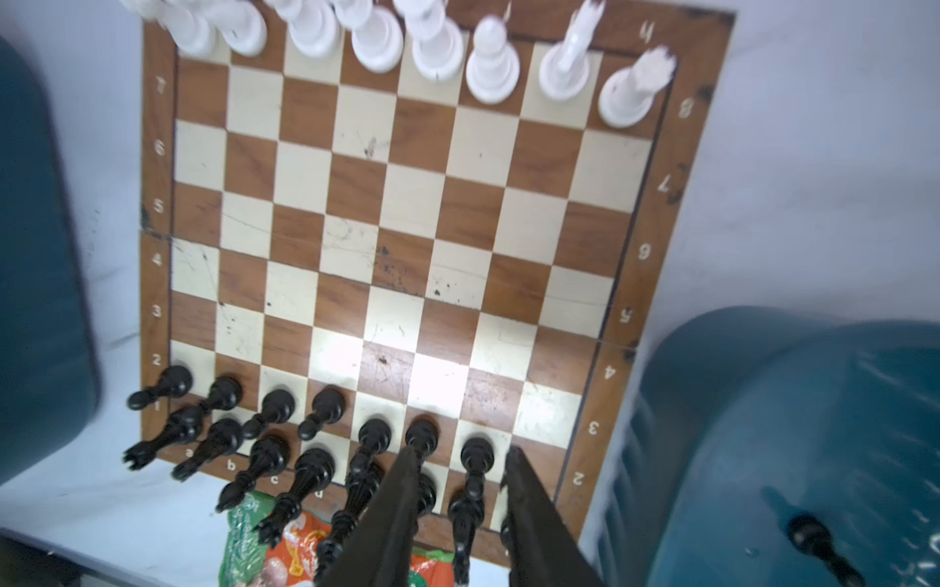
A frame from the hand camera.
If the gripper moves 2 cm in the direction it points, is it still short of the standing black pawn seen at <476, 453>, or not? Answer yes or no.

Yes.

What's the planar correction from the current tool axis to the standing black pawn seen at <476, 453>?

Right: 0.9 cm, down: 4.7 cm.

